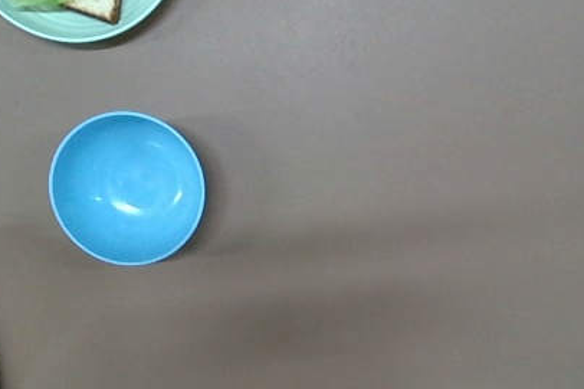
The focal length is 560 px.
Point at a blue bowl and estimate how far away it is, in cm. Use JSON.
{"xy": [125, 179], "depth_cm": 51.7}
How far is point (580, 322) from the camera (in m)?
0.56
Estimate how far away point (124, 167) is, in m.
0.51
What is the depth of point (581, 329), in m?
0.56
